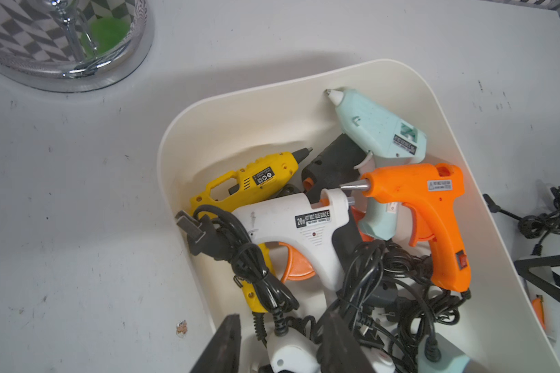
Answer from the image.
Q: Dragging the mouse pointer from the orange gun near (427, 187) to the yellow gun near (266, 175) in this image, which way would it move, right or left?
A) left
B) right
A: A
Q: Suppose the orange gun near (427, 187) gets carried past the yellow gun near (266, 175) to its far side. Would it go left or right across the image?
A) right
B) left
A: B
